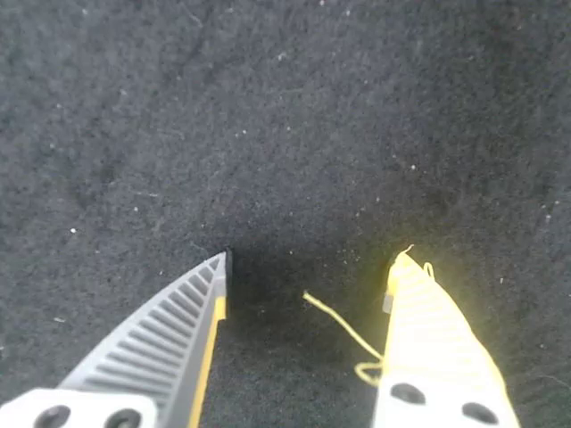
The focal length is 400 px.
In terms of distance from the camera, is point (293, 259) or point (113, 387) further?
point (293, 259)

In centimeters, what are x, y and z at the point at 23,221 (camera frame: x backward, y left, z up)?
(-13.3, 8.3, -0.4)

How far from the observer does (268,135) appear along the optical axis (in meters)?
0.126

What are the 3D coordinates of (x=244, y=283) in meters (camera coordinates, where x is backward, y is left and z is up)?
(-0.139, 0.011, -0.026)

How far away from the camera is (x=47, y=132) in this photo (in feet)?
0.413

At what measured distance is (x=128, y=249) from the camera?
0.137 m

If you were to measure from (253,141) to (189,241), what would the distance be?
4.0 centimetres

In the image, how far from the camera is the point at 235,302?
140mm

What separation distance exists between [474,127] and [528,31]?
0.099ft

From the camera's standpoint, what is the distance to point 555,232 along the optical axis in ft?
0.441

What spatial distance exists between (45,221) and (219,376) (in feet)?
0.264

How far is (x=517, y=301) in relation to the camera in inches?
5.59

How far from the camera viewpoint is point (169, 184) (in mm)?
130

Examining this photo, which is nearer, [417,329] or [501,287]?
[417,329]

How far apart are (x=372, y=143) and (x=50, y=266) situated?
0.115 m

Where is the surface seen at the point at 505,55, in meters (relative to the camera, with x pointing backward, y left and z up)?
(-0.118, -0.067, 0.044)

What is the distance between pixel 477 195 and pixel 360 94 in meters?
0.050

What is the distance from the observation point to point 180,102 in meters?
0.124

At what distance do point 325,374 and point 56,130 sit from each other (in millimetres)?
124

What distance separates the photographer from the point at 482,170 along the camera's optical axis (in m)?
0.128

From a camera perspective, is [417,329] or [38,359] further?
[38,359]
